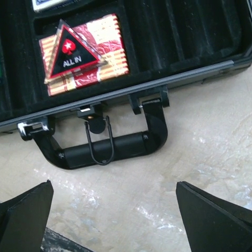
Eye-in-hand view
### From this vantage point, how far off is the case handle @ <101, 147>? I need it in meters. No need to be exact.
0.24 m

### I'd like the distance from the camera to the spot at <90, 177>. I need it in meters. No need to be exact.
0.26 m

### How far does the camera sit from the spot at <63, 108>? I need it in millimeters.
218 mm

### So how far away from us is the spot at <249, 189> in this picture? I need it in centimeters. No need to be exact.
23 cm

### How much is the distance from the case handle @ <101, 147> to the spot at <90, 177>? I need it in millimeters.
48 mm

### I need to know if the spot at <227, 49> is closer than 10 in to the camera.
Yep

